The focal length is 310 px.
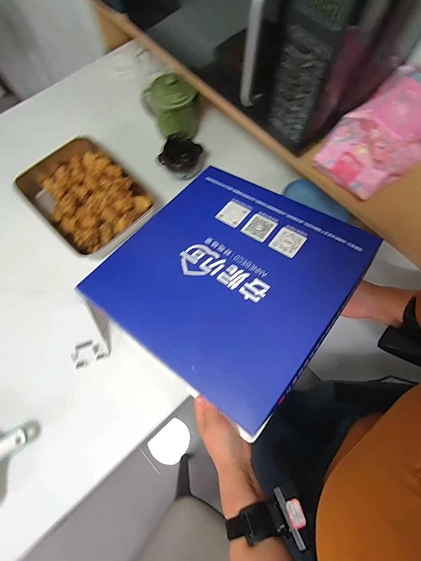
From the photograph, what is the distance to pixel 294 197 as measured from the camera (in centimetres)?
66.9

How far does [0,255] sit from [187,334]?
540mm

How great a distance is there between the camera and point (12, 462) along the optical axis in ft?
1.61

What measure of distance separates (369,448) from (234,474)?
0.20m

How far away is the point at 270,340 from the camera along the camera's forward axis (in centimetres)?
32.5

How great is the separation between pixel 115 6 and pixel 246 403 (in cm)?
84.9

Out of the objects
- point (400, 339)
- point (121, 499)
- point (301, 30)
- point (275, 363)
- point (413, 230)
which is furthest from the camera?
point (121, 499)

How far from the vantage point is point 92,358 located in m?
0.56

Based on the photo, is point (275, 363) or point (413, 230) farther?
point (413, 230)

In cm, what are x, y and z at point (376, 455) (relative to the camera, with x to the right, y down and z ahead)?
(14.3, 15.0, 26.3)

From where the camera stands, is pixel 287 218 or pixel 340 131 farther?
pixel 340 131

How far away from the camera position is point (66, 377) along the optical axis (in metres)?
0.59

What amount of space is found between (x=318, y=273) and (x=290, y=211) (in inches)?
3.66

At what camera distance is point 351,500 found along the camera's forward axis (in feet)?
0.82

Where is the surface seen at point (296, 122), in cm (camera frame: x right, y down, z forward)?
(12.8, -23.6, 45.6)

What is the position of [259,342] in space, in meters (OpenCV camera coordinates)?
(0.052, 0.065, 0.326)

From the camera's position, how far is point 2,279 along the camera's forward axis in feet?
2.08

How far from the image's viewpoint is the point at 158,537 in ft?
3.29

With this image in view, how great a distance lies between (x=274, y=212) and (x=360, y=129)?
0.21m

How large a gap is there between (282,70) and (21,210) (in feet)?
2.00

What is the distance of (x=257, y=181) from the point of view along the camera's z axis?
2.423 feet

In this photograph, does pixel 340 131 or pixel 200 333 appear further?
pixel 340 131

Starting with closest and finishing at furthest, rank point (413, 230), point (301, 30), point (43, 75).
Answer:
point (301, 30)
point (413, 230)
point (43, 75)
